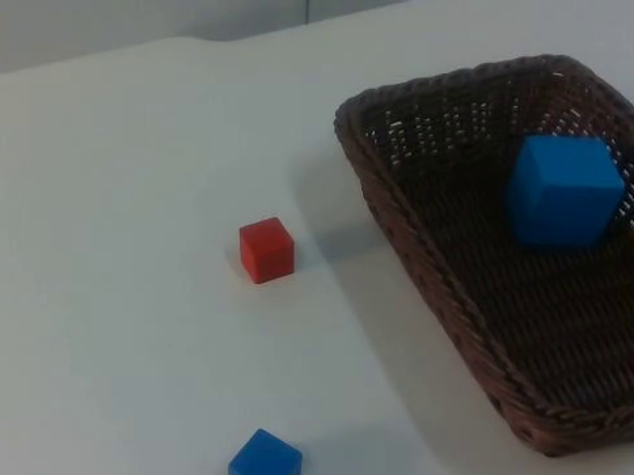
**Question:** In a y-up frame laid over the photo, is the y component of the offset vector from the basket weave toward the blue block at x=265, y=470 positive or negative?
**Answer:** negative

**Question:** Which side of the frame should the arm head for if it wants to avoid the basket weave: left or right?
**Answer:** left

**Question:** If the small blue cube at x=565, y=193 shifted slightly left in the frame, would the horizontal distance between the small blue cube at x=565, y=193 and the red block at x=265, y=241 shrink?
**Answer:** yes

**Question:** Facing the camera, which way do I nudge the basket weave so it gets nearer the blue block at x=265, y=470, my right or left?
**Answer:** right

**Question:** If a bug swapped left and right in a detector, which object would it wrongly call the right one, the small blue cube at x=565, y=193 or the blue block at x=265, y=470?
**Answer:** the blue block

